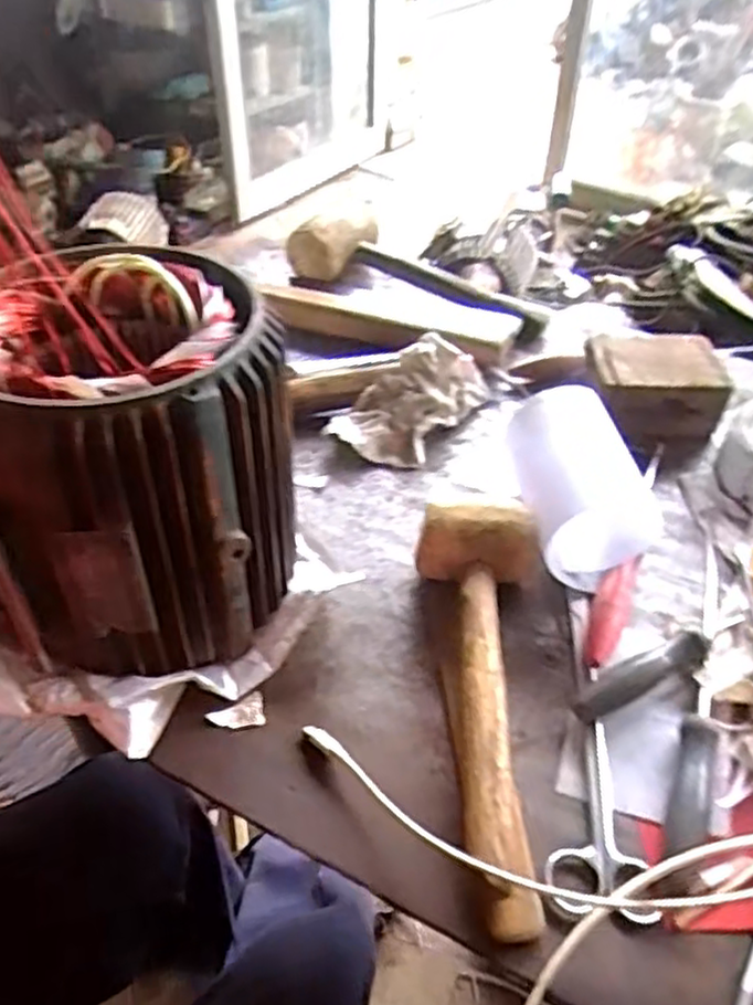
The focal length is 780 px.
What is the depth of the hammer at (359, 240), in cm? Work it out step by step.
Opposite edges: (288, 237), (549, 312)
Physical size across the view: about 28.3 cm
Apparent size = sqrt((549 - 288)^2 + (312 - 237)^2) = 272 px
Depth = focal length * physical size / apparent size = 780 * 28.3 / 272 = 81.2 cm
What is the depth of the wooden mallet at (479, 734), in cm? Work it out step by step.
Opposite edges: (489, 496), (495, 940)
Physical size across the view: about 26.1 cm
Apparent size = sqrt((495 - 489)^2 + (940 - 496)^2) = 444 px
Depth = focal length * physical size / apparent size = 780 * 26.1 / 444 = 45.9 cm
